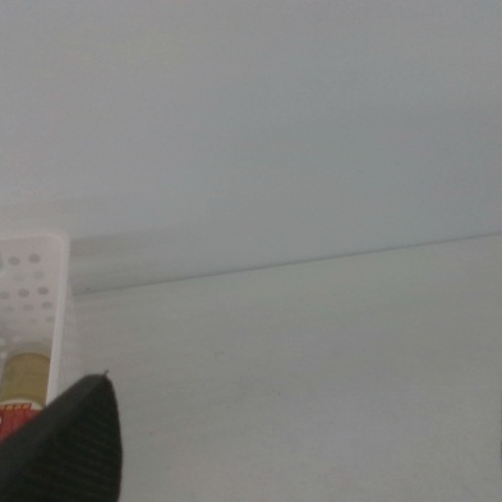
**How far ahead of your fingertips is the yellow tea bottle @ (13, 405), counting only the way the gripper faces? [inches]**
Approx. 11.7 inches.

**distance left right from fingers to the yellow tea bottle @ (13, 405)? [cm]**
Left by 21.1 centimetres.

